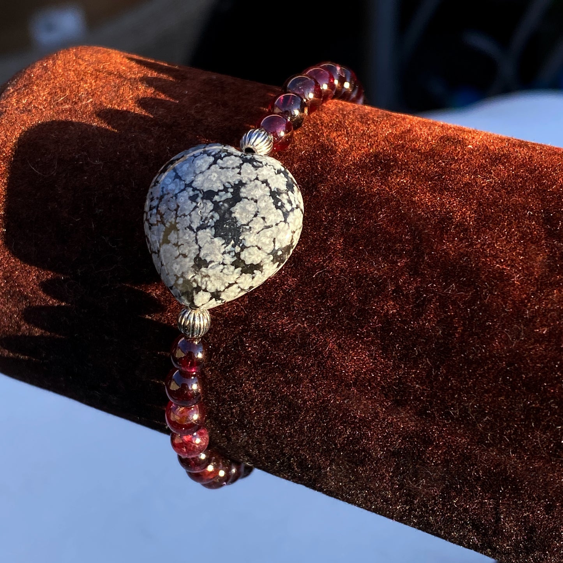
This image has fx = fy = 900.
The distance between the lens and the surface at (159,355) is 0.147 m.
The garnet bead located at (185,417) lies at roughly 0.143 m from the camera.
The photo places the string of beads at a depth of 0.138 m.
The camera is separated from the bracelet located at (228,245) by 0.133 m.
In camera coordinates, the silver spacer bead located at (256,142) has a depth of 0.142 m.
A straight line from the silver spacer bead located at (256,142) to the bracelet located at (228,245) would be 0.019 m long.
